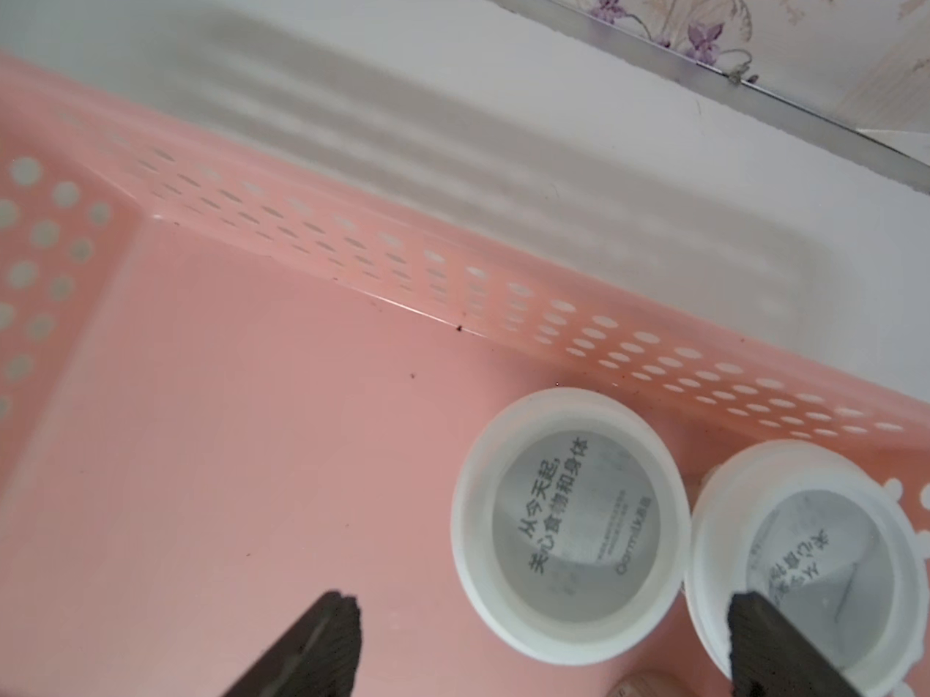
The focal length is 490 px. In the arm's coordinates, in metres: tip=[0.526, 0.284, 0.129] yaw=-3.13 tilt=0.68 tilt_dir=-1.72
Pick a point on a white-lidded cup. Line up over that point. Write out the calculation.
White-lidded cup: pixel (570, 508)
Where the gripper would land: (512, 571)
Offset right in the picture ≈ 0.016 m
Offset up in the picture ≈ 0.015 m
Picture right, in the arm's axes = (cos(yaw), sin(yaw)) = (cos(-3.13), sin(-3.13)) = (-1.000, -0.012)
Picture up, in the arm's axes = (-sin(yaw), cos(yaw)) = (0.012, -1.000)
Move = offset right × picture right + offset up × picture up = 0.016 × (-1.000, -0.012) + 0.015 × (0.012, -1.000) = (-0.016, -0.015) m
Target = tip + move = (0.526, 0.284) + (-0.016, -0.015) = (0.510, 0.269) m
Length of the move = √((-0.016)² + (-0.015)²) = 0.022 m
Lined up already (within 0.02 m)? 0.022 ≥ 0.02, so no
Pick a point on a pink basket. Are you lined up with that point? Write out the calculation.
Pink basket: pixel (174, 444)
Where the gripper would land: (512, 571)
Offset right in the picture ≈ -0.132 m
Offset up in the picture ≈ 0.032 m
Picture right, in the arm's axes = (cos(yaw), sin(yaw)) = (cos(-3.13), sin(-3.13)) = (-1.000, -0.012)
Picture up, in the arm's axes = (-sin(yaw), cos(yaw)) = (0.012, -1.000)
Move = offset right × picture right + offset up × picture up = -0.132 × (-1.000, -0.012) + 0.032 × (0.012, -1.000) = (0.132, -0.030) m
Target = tip + move = (0.526, 0.284) + (0.132, -0.030) = (0.658, 0.254) m
Length of the move = √(0.132² + (-0.030)²) = 0.135 m
Lined up (within 0.02 m)? 0.135 ≥ 0.02, so no
